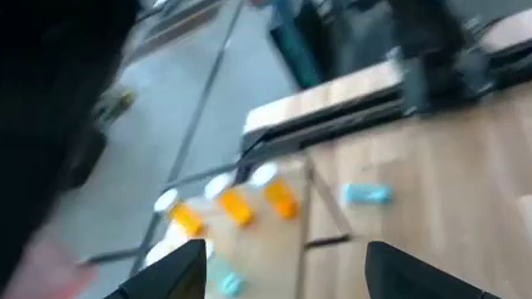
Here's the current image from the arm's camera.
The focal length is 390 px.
How far off is the white cap located at x=221, y=182 from whoever took this picture? Reply in plain English.
The depth is 41.5 centimeters.
How far is the white cap located at x=221, y=182 displaced sideways from the gripper fingers? Reply in plain English.
About 4.9 centimeters to the left, I think.
